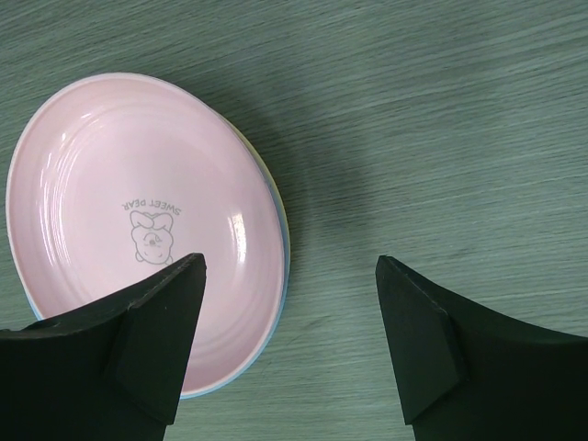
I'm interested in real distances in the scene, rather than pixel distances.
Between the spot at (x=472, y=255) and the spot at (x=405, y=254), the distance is 4.0 centimeters.
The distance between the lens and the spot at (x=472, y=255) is 22.1 centimeters.
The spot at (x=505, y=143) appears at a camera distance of 20.6 centimeters.
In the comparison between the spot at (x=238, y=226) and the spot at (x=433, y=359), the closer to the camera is the spot at (x=433, y=359).
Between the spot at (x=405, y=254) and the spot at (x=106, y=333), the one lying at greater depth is the spot at (x=405, y=254).
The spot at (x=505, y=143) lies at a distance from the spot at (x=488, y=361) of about 18.0 centimeters.
